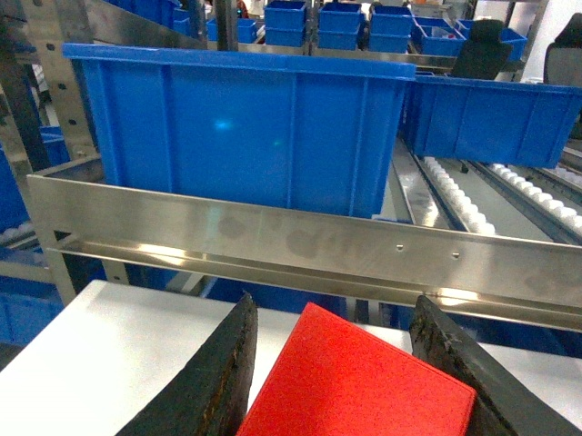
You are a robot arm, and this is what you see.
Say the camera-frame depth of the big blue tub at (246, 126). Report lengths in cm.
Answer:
around 36.6 centimetres
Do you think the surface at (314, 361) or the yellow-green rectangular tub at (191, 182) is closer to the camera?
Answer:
not in view
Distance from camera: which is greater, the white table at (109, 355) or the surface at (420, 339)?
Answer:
the white table at (109, 355)
